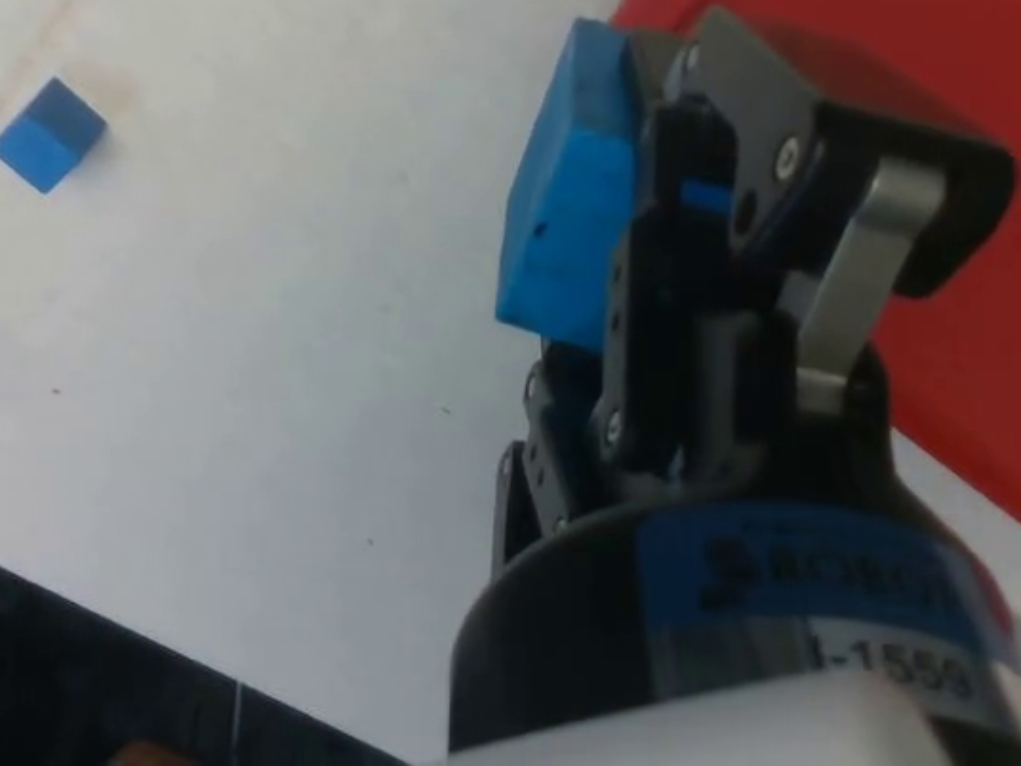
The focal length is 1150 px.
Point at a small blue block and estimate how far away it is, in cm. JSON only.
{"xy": [46, 134], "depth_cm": 46.4}
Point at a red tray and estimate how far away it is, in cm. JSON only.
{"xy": [941, 23], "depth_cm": 41.8}
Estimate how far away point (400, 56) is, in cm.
45.6
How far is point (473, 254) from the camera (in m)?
0.513
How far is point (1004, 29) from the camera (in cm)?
41.6
